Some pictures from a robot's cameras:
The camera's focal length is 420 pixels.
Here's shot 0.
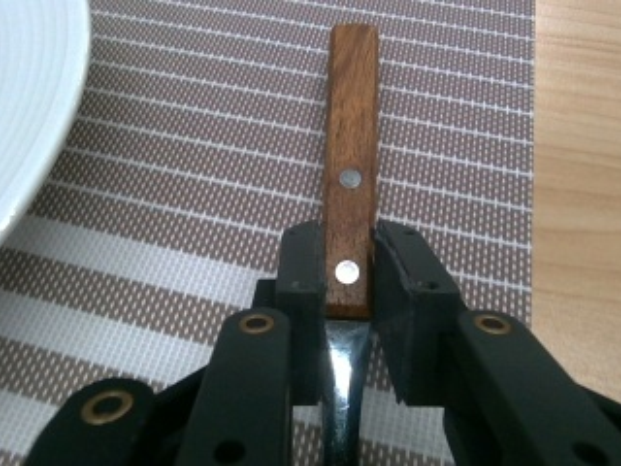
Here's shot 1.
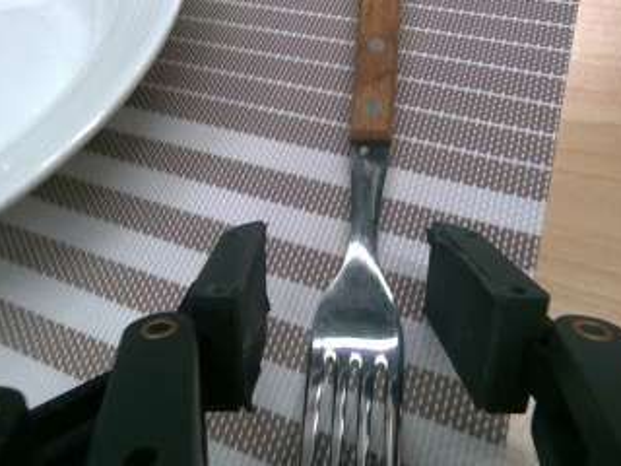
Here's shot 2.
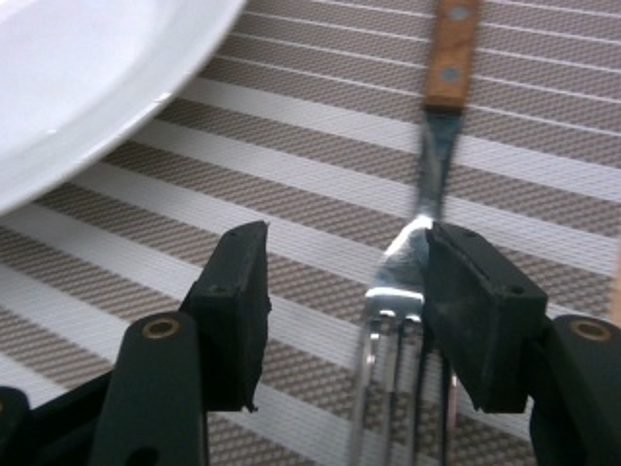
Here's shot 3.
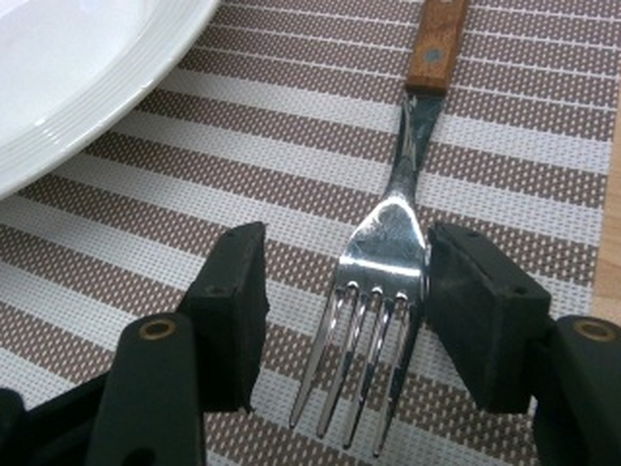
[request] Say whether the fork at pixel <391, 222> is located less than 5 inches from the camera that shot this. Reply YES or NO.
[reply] YES
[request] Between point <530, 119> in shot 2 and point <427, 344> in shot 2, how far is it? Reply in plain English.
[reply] Straight-line distance, point <427, 344> in shot 2 to point <530, 119> in shot 2: 3.2 inches.
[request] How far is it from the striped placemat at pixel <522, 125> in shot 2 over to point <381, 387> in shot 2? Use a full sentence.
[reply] The distance from the striped placemat at pixel <522, 125> in shot 2 to point <381, 387> in shot 2 is 3.5 inches.
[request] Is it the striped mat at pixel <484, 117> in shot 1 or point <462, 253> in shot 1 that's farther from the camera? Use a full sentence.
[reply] Of the two, the striped mat at pixel <484, 117> in shot 1 and point <462, 253> in shot 1, the farther is the striped mat at pixel <484, 117> in shot 1.
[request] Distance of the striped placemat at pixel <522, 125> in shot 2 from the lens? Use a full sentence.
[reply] In camera coordinates, the striped placemat at pixel <522, 125> in shot 2 has a depth of 5.1 inches.
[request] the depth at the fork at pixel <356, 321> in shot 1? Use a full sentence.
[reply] The distance from the camera to the fork at pixel <356, 321> in shot 1 is 3.8 inches.
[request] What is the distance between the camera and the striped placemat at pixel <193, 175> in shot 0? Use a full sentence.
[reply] The striped placemat at pixel <193, 175> in shot 0 has a depth from the camera of 5.1 inches.
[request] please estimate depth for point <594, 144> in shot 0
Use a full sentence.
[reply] The camera sees point <594, 144> in shot 0 at a depth of 5.3 inches.
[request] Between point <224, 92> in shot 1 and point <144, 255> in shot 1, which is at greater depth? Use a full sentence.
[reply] Comparing how far point <224, 92> in shot 1 and point <144, 255> in shot 1 are from the camera, the farther is point <224, 92> in shot 1.
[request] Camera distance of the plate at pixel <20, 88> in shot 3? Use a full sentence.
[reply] In camera coordinates, the plate at pixel <20, 88> in shot 3 has a depth of 6.5 inches.
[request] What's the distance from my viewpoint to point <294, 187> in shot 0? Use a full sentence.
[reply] The range from the camera to point <294, 187> in shot 0 is 5.0 inches.
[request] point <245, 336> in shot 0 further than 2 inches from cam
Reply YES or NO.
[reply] YES
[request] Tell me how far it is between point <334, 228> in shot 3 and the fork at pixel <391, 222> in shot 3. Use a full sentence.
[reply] The distance separating point <334, 228> in shot 3 and the fork at pixel <391, 222> in shot 3 is roughly 1.0 inches.
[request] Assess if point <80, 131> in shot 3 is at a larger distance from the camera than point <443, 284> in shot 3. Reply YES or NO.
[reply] YES
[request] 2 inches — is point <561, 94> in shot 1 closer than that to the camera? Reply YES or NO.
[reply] NO
